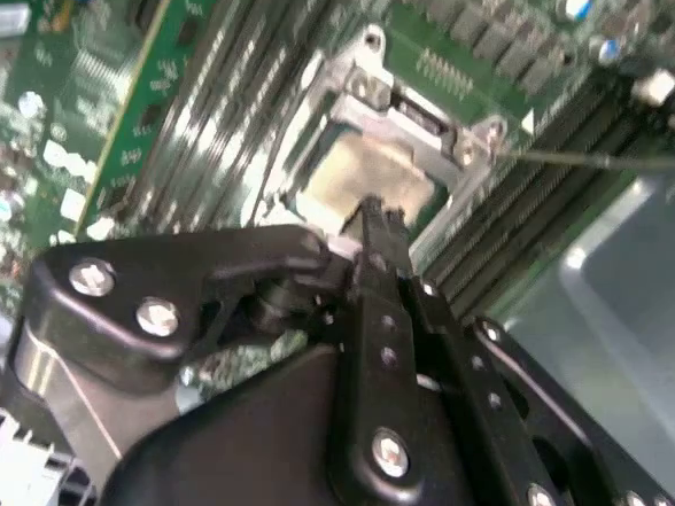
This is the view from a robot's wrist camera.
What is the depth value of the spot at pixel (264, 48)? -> It's 15.5 cm away.
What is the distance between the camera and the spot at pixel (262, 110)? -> Close to 16.5 cm.
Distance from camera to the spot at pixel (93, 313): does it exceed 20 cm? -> No.
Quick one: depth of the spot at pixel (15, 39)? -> Its depth is about 12.9 cm.
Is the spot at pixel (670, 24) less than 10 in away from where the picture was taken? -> Yes.
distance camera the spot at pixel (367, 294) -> Looks like 10.0 cm.
